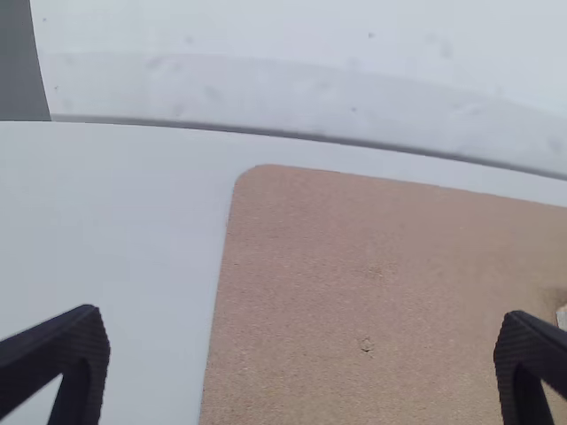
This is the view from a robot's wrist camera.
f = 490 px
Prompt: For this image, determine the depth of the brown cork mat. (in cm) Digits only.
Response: 39.6

